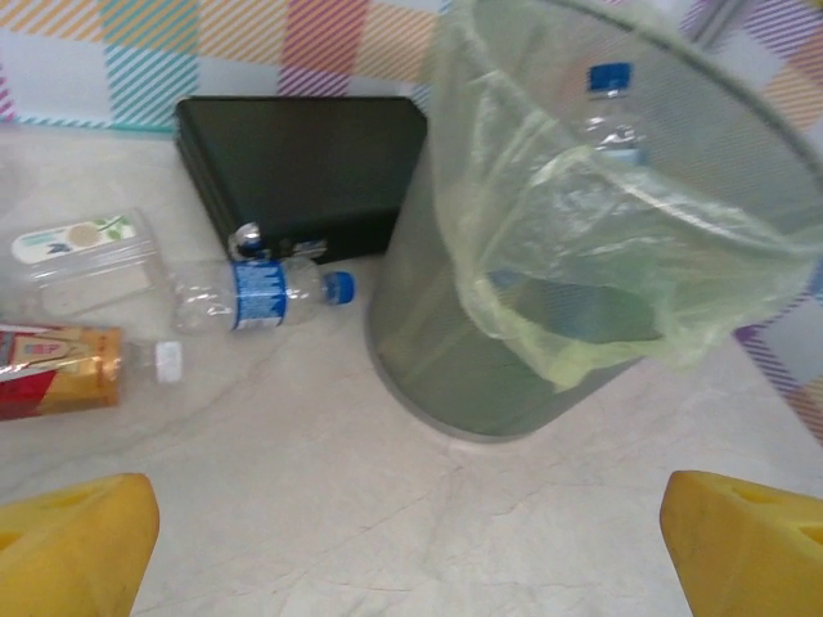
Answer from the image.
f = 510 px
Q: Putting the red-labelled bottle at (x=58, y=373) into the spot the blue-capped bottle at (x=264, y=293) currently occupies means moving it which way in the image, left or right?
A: right
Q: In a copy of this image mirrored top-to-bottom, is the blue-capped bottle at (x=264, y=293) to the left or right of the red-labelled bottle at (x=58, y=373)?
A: right
